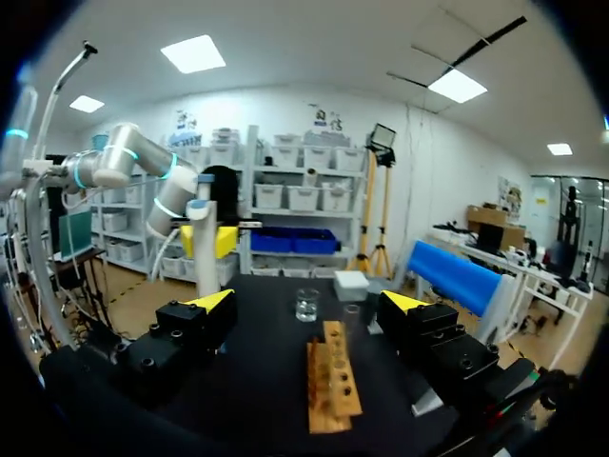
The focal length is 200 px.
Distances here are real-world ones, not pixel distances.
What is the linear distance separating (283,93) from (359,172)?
1.522 m

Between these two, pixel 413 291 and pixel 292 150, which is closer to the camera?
pixel 292 150

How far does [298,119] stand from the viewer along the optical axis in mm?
2325

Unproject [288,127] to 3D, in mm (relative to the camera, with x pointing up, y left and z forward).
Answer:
(1215, 253, 2333)

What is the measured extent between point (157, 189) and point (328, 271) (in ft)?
7.501

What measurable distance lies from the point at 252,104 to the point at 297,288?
8.156 feet

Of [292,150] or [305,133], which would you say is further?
[305,133]

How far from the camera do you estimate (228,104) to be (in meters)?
2.246

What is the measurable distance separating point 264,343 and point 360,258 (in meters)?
1.616

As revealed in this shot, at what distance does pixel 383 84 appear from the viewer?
198.8 centimetres

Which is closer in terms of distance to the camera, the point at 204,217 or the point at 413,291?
the point at 204,217

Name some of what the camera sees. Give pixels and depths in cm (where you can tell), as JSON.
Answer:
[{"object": "held pipette", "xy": [202, 251], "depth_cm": 16.5}, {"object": "rack", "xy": [332, 382], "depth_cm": 23.3}, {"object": "small glass beaker", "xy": [307, 306]}]

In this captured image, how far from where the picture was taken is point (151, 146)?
0.448m

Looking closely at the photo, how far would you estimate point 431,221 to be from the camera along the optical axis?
8.486 ft

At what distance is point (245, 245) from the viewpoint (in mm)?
1962

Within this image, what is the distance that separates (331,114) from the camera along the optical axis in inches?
91.84

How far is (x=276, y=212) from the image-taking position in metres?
1.959

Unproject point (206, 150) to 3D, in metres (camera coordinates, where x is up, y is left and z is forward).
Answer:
(0.784, 1.115, 1.879)
